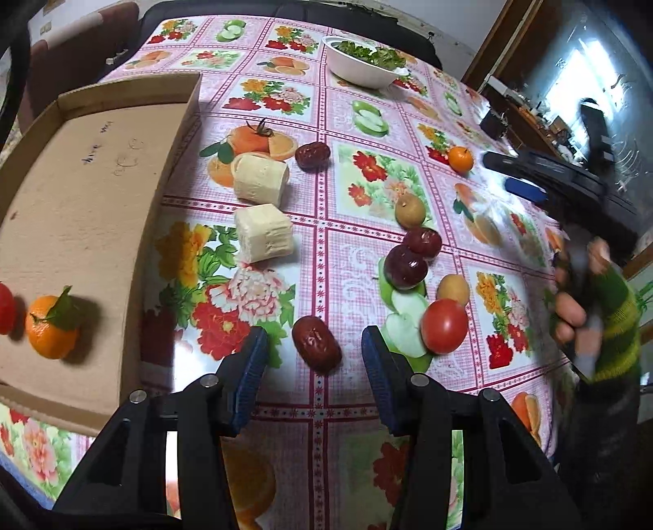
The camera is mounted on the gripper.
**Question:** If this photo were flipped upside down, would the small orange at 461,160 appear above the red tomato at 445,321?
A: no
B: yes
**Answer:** A

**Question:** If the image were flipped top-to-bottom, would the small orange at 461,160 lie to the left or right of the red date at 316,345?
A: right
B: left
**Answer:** A

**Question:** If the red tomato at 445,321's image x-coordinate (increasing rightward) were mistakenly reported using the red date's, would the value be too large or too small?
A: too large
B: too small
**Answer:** B

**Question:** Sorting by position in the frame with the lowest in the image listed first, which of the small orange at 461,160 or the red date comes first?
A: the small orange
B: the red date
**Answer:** B

